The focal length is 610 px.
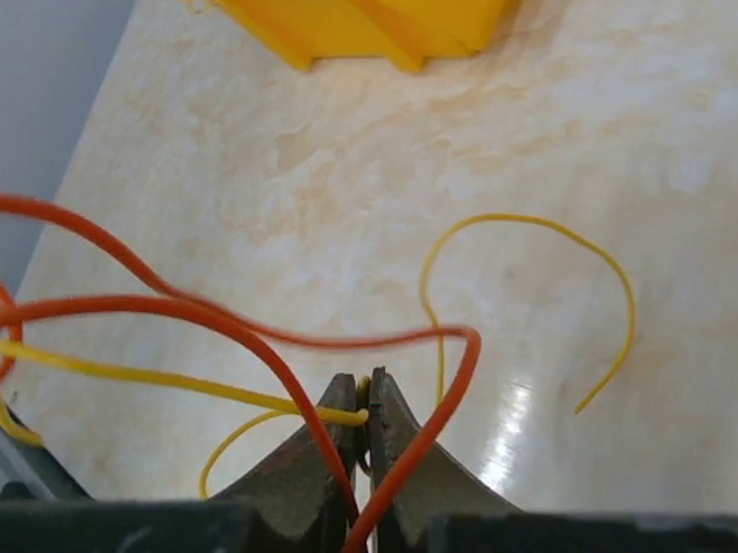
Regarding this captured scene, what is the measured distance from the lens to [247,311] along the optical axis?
0.337 meters

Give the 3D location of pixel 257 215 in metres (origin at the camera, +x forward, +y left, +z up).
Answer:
(0.361, 0.065, 0.036)

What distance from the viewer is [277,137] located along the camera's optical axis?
372 millimetres

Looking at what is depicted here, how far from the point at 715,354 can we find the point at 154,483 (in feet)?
0.967

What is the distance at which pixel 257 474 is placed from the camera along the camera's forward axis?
86mm

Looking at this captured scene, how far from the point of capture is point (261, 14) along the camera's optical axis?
0.323 metres

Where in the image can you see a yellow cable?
(149, 375)

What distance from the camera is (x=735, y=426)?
0.173m

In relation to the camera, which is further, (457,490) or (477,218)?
(477,218)

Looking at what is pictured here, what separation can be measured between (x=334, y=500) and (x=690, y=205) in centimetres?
17.6

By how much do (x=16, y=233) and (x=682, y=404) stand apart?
61.8 centimetres

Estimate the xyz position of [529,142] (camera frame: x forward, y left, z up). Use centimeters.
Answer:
(25.3, -6.6, 5.5)

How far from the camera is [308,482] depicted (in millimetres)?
82

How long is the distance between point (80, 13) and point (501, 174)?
537 millimetres

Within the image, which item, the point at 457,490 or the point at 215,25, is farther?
the point at 215,25

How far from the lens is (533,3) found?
27.5 cm

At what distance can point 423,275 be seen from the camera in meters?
0.267

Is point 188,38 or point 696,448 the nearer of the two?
point 696,448
